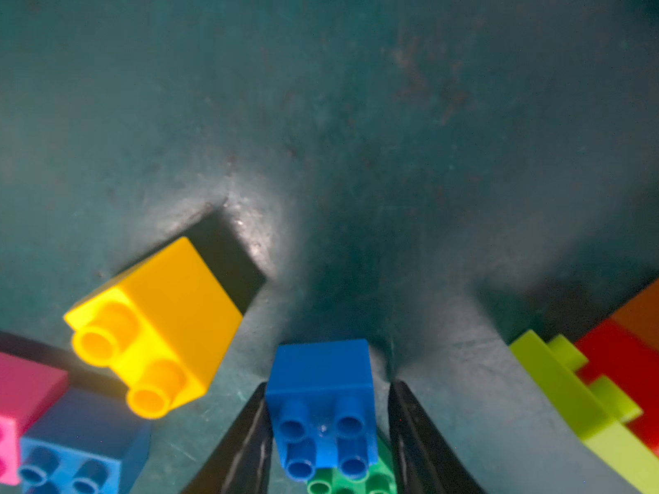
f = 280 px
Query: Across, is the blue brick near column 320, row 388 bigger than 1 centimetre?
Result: Yes
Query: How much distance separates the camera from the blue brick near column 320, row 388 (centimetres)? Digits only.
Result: 7.9
